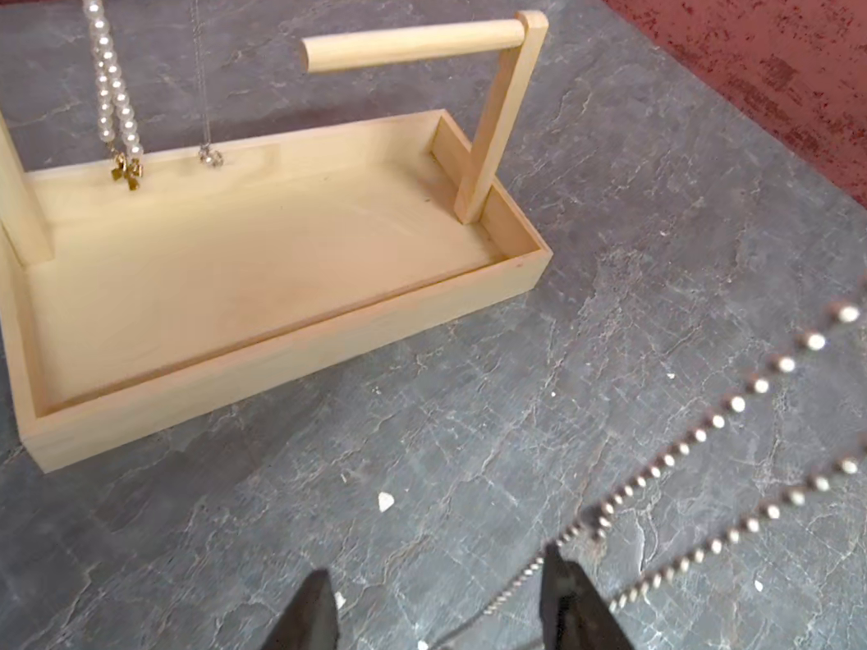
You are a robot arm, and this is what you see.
the jewelry display stand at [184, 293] distance along gripper axis (cm): 22.6
the jewelry display stand side-to-side offset from the fingertips (cm): 15.3 left
